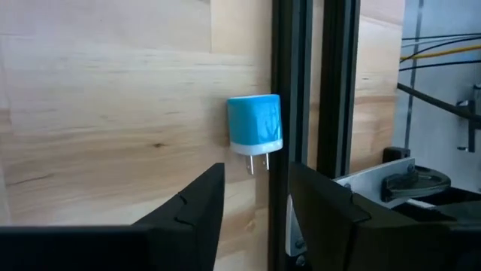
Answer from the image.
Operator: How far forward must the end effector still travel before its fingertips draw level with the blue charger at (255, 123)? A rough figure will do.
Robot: Approx. 0.05 meters.
